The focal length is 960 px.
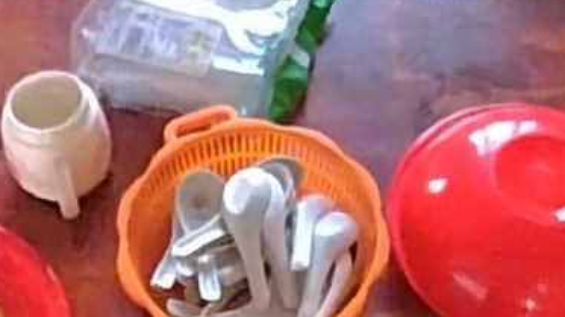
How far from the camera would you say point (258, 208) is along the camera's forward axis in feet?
2.611

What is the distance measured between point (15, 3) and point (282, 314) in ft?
1.525

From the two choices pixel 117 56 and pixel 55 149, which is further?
pixel 117 56

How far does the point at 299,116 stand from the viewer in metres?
0.951

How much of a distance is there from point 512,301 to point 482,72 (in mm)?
267

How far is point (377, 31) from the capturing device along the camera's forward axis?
3.332 feet

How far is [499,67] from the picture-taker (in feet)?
3.221

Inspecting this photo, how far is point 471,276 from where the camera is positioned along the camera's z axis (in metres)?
0.823

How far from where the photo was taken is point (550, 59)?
38.86 inches

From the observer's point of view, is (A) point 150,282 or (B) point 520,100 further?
(B) point 520,100

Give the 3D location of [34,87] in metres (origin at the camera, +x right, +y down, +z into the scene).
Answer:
(-0.209, -0.061, 0.828)

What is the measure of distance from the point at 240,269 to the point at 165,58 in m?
0.236

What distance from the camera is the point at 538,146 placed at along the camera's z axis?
819 millimetres

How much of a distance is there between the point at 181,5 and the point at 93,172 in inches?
7.80

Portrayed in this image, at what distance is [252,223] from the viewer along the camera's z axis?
794mm

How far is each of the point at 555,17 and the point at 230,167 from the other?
1.372ft

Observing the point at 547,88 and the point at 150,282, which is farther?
the point at 547,88

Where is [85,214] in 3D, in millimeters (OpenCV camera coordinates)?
(-179, 51, 896)

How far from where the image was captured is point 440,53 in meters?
0.993

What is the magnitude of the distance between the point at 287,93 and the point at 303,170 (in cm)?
11.9

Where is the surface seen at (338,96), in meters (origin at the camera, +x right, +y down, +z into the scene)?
(0.057, -0.063, 0.965)
